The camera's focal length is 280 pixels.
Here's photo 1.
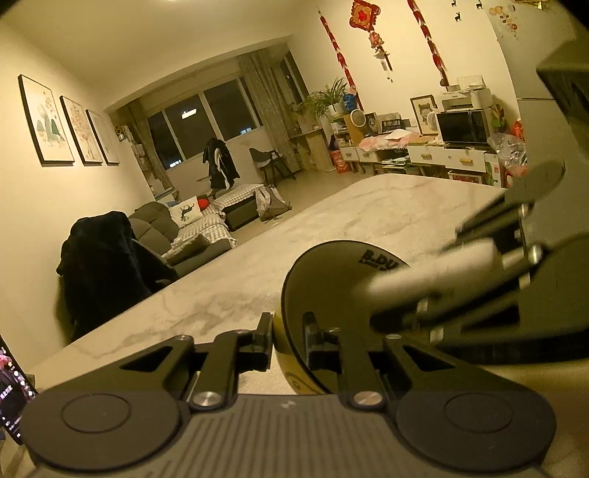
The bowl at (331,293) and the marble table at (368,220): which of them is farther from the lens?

marble table

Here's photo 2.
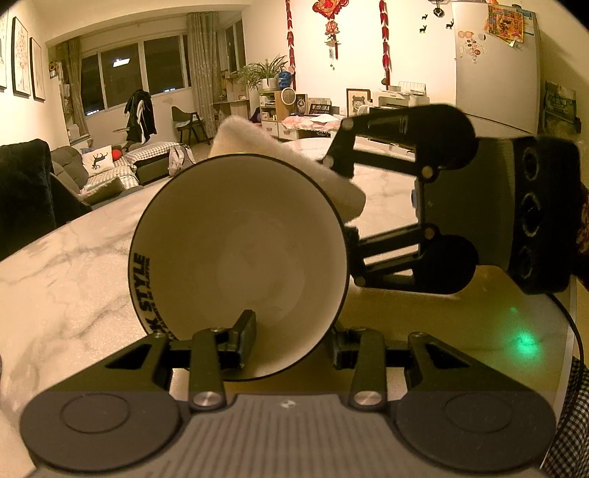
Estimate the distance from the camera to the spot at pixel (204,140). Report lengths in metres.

4.73

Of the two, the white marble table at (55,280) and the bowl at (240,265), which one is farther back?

white marble table

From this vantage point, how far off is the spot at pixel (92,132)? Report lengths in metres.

3.53

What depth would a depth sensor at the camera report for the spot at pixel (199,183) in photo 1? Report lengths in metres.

4.94

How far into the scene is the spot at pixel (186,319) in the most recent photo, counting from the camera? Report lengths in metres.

0.15

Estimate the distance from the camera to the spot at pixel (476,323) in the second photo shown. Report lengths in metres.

0.18

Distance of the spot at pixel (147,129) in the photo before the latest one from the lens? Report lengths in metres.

4.42

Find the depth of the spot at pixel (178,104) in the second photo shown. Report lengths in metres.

4.32

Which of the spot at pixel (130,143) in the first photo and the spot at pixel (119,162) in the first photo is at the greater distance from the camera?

spot at pixel (130,143) in the first photo

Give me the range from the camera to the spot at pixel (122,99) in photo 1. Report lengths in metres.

3.09

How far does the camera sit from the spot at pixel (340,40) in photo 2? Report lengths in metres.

2.36

